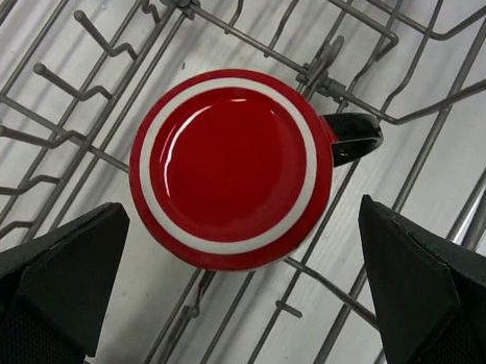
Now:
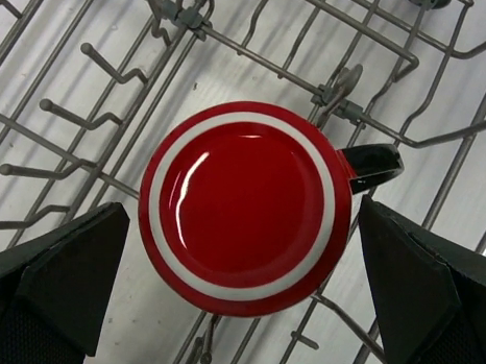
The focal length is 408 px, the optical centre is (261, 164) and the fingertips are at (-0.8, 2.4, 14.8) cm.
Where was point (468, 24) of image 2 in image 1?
[446, 8]
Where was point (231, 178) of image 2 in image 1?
[219, 140]
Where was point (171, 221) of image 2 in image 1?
[160, 180]
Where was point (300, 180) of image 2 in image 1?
[284, 143]
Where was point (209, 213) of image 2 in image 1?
[198, 173]
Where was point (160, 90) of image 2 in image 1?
[149, 67]
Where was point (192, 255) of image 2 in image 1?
[182, 213]
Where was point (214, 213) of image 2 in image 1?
[203, 173]
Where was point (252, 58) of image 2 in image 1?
[240, 38]
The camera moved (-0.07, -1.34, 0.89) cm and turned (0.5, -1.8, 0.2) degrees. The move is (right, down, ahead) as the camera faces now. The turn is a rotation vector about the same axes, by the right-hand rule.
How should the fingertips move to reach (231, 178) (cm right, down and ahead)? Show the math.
Same point in image 1: (219, 140)
Lens distortion: small
Without the rotation = (219, 140) rotated by (-0.5, 1.8, -0.2) degrees = (232, 144)
Shift in y = 144 - 178 = -34 px
Pixels from centre = 144 - 164 = -20 px
Depth = (focal length * move down - pixels from centre * move ahead) / shift = (408 * (-1.34) - (-20) * 0.89) / (-34) = (-546.72 - (-17.8)) / (-34) = -528.92 / (-34) = 15.6 cm
Right of the camera = (x - centre x) * depth / focal length = (231 - 261) * 15.6 / 408 = -1.1 cm
Down from the camera = (y - centre y) * depth / focal length = (178 - 164) * 15.6 / 408 = 0.5 cm
Offset = (right, down, depth) - fingertips = (-1.1, 0.5, 15.6) - (-0.8, 2.4, 14.8) = (-0.3, -1.9, 0.8) cm
Would the fingertips close on that exact spot? no
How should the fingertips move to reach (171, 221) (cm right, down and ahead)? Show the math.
Same point in image 1: (160, 180)
Lens distortion: small
Without the rotation = (160, 180) rotated by (-0.5, 1.8, -0.2) degrees = (174, 184)
Shift in y = 184 - 221 = -37 px
Pixels from centre = 184 - 164 = 20 px
Depth = (focal length * move down - pixels from centre * move ahead) / shift = (408 * (-1.34) - 20 * 0.89) / (-37) = (-546.72 - 17.8) / (-37) = -564.52 / (-37) = 15.3 cm
Right of the camera = (x - centre x) * depth / focal length = (171 - 261) * 15.3 / 408 = -3.4 cm
Down from the camera = (y - centre y) * depth / focal length = (221 - 164) * 15.3 / 408 = 2.1 cm
Offset = (right, down, depth) - fingertips = (-3.4, 2.1, 15.3) - (-0.8, 2.4, 14.8) = (-2.6, -0.3, 0.5) cm
Would the fingertips close on that exact spot? maybe
